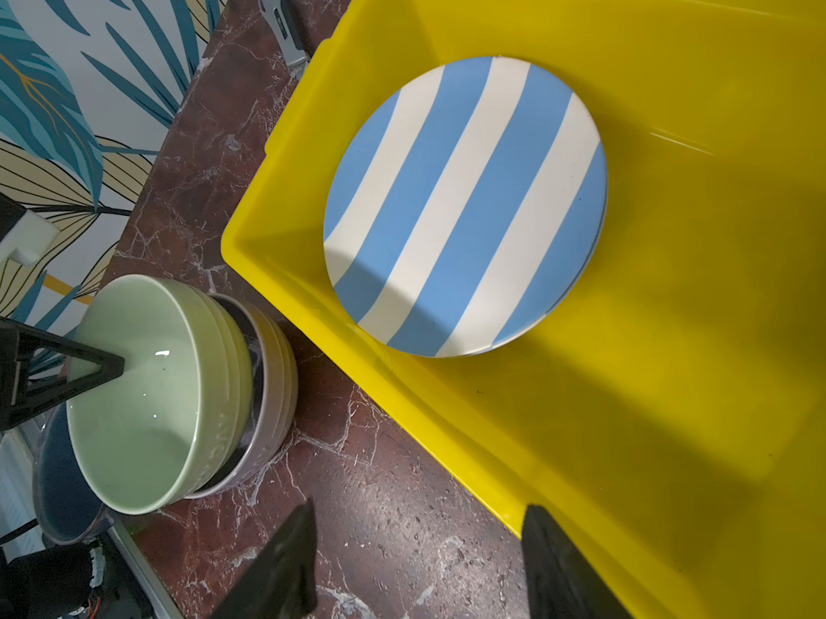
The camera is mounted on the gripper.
Sliding the camera sideways to get the lilac bowl at pixel [275, 389] out of the shot quickest, which way should it move, right or left? right
Suppose the yellow plastic bin at pixel [751, 331] gets bumped leftward in the photo. Does that move it toward the centre? yes
Compared with panning left, does panning the camera right carry more or less chance of the lilac bowl at pixel [275, 389] blocking the middle of the view? less
Should a person facing the camera turn right to look at the yellow plastic bin at pixel [751, 331]? no
